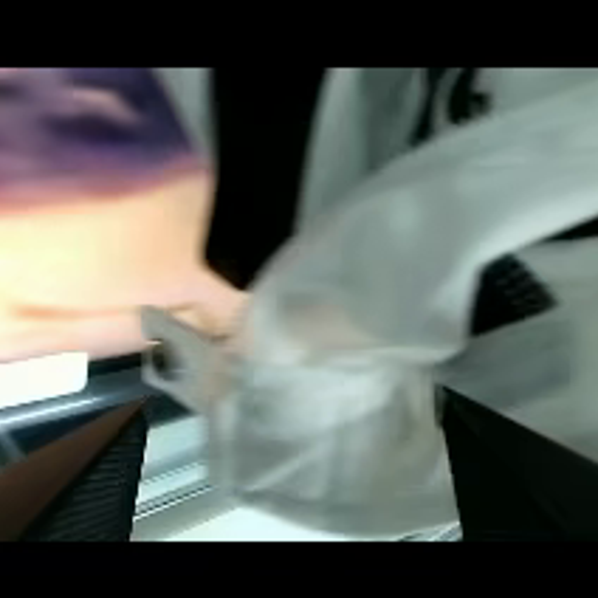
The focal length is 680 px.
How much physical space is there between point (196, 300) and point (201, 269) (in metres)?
0.011

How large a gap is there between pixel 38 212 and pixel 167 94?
46mm

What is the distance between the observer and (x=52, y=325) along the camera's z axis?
0.186m

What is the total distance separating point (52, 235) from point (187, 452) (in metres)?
0.097

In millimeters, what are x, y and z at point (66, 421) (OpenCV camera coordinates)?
(-70, 37, 202)

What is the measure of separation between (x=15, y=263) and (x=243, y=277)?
0.236 feet

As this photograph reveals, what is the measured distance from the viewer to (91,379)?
20.2 centimetres

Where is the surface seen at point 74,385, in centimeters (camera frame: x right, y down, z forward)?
(-6.7, 2.6, 19.9)

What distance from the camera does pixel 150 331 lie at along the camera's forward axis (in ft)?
0.684

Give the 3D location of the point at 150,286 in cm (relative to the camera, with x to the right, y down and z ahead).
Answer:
(-4.4, -0.4, 20.2)

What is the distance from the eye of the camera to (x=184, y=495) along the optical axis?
245 millimetres

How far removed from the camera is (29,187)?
169mm

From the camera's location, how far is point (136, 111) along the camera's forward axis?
177mm

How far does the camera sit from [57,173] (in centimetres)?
17.2

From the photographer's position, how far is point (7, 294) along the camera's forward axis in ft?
0.577

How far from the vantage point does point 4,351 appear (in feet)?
0.594

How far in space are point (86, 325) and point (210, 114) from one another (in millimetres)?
69
